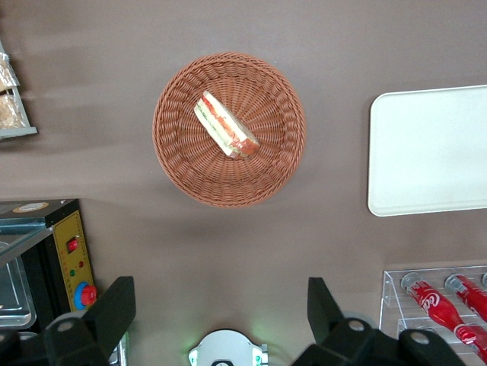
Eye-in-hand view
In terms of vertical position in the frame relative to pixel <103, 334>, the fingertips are further up.
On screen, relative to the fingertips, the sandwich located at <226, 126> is higher.
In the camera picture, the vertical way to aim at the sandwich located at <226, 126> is up.
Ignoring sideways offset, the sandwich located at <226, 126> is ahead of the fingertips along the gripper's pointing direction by 0.37 m.
